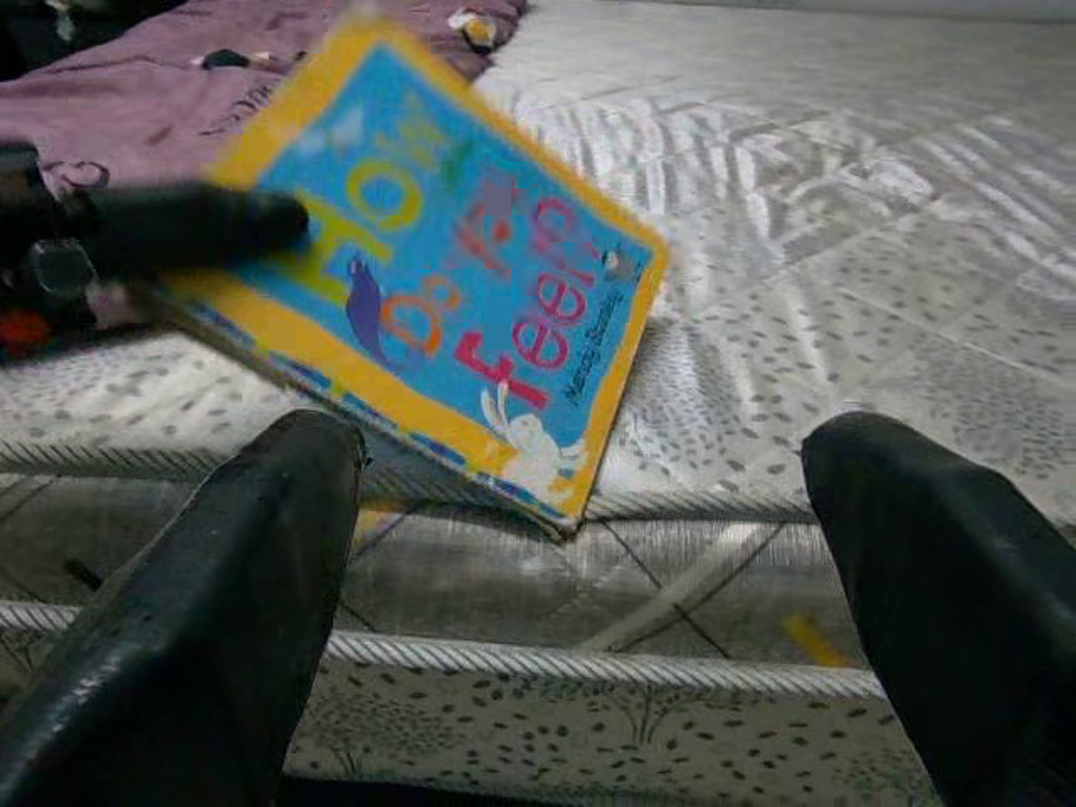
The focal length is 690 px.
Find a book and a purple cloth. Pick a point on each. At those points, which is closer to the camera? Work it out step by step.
Book: pixel (464, 295), depth ~ 29.5 cm
Purple cloth: pixel (125, 110), depth ~ 59.6 cm
Depths: 29.5 < 59.6
Closer to the camera: book
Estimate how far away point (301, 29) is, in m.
0.859
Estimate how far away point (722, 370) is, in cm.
35.0
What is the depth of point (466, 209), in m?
0.306
